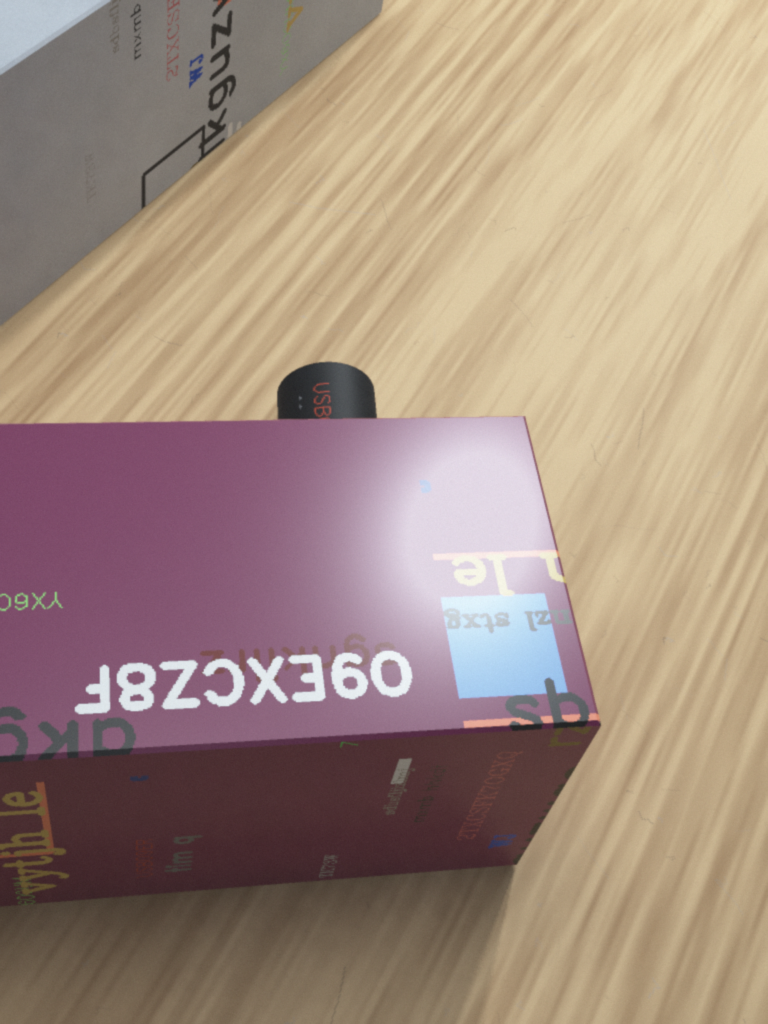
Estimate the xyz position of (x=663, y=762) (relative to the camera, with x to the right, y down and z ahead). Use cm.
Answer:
(6.7, 6.0, 32.3)

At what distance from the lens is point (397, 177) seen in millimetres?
431

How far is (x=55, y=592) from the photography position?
245 millimetres

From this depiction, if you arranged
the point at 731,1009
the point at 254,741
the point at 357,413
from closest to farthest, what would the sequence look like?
the point at 254,741
the point at 731,1009
the point at 357,413

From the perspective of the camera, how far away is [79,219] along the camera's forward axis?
1.239ft

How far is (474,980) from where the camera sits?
0.940ft

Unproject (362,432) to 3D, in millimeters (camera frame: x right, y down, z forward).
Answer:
(-4, -16, 276)

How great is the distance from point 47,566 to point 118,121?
6.64 inches

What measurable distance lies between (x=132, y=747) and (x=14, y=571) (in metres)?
0.04

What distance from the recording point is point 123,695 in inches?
9.24

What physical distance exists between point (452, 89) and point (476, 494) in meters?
0.24

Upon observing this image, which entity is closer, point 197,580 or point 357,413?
point 197,580

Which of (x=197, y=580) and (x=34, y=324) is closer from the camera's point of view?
(x=197, y=580)

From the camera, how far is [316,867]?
0.29 m

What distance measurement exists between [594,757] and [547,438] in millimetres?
97

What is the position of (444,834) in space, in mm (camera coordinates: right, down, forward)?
(13, 67, 280)

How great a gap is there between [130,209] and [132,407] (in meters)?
0.07

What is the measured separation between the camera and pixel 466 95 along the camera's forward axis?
0.46 metres

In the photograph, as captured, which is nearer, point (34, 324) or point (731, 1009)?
point (731, 1009)

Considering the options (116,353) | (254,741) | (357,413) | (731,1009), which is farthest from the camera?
(116,353)

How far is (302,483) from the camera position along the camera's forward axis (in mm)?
267

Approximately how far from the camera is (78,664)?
237 mm

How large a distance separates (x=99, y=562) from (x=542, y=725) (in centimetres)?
8.7
